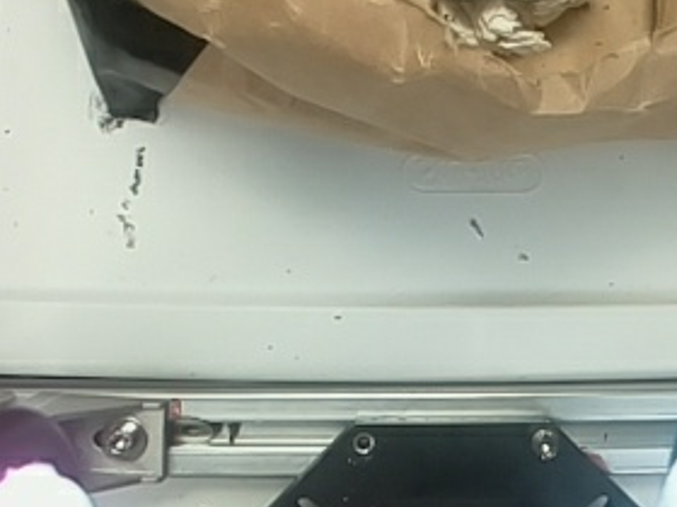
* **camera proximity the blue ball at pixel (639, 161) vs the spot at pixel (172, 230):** No blue ball visible
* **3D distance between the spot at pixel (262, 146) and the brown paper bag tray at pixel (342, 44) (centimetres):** 12.7
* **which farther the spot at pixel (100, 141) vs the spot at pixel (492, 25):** spot at pixel (100, 141)
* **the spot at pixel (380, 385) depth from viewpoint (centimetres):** 28.6
